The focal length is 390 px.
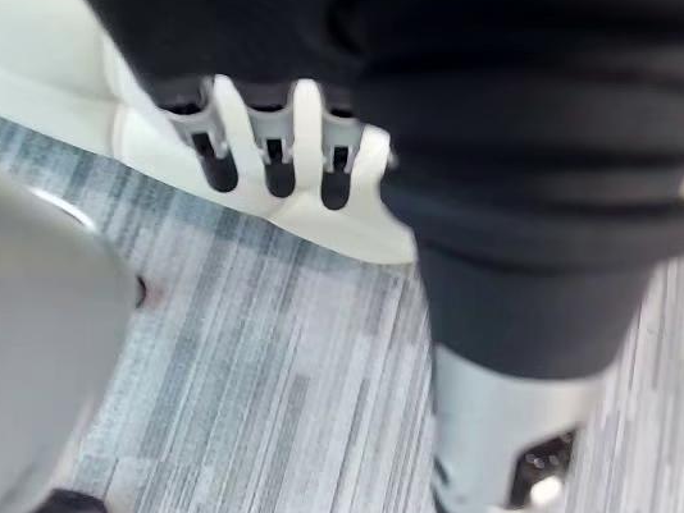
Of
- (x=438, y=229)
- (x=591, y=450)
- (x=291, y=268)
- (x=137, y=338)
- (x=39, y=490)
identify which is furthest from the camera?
(x=591, y=450)

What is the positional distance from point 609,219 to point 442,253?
2.2 centimetres

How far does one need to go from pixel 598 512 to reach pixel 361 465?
729mm

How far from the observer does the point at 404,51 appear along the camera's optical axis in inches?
2.02

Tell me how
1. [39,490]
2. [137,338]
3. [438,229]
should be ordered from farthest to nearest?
[137,338], [39,490], [438,229]

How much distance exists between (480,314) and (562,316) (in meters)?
0.01

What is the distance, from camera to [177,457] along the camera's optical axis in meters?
0.56

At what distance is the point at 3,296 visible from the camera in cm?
13.9

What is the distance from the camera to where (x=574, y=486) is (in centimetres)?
94.5

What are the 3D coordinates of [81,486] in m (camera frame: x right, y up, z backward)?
(-0.352, -0.311, -0.500)

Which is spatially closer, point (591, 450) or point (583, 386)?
point (583, 386)

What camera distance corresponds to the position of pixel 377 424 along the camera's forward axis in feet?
2.35

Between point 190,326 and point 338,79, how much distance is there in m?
0.58

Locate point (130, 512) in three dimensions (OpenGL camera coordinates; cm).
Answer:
(-29.8, -36.0, -52.3)

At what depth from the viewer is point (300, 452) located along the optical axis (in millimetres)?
645

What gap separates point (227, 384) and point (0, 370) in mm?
486

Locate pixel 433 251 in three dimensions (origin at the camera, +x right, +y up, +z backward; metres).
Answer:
(0.015, 0.001, -0.064)

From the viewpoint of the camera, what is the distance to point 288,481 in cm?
63.1

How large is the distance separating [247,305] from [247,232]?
120 mm

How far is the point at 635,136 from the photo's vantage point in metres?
0.05

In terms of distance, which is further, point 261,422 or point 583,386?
point 261,422

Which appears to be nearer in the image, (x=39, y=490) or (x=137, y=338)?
(x=39, y=490)

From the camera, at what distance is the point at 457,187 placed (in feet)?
0.18
